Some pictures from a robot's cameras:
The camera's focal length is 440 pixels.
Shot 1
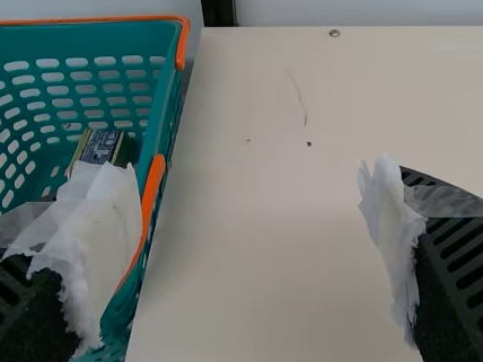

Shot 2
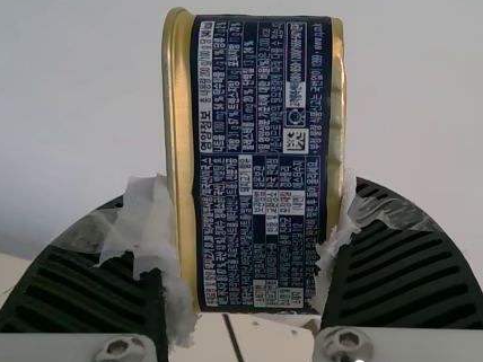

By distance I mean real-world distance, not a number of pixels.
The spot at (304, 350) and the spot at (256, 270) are 0.897 meters apart.
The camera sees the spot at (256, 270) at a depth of 0.117 meters.
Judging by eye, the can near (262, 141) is 0.111 meters from the camera.
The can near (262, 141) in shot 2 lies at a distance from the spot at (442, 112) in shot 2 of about 0.653 meters.
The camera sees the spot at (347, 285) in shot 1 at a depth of 0.322 meters.
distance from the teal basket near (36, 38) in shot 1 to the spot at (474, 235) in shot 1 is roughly 0.555 meters
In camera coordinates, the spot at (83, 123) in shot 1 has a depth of 0.610 meters.
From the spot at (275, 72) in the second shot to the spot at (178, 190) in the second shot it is 0.039 meters.
